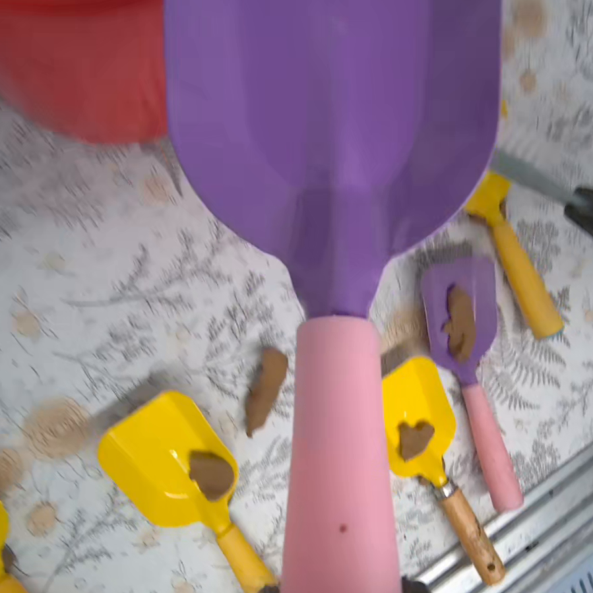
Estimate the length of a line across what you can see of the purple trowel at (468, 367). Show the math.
Actual size ≈ 16.3 cm
Opposite edges: (455, 260), (481, 465)
Size in the image = √((481 - 455)² + (465 - 260)²) = 207 px
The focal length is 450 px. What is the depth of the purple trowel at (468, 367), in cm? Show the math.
Depth = focal length × actual size / size in the image = 450 × 16.3 / 207 = 35.4 cm
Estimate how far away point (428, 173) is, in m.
0.10
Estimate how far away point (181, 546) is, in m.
0.32
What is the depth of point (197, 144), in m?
0.10
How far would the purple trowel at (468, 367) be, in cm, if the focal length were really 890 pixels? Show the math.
Depth = focal length × actual size / size in the image = 890 × 16.3 / 207 = 70.1 cm
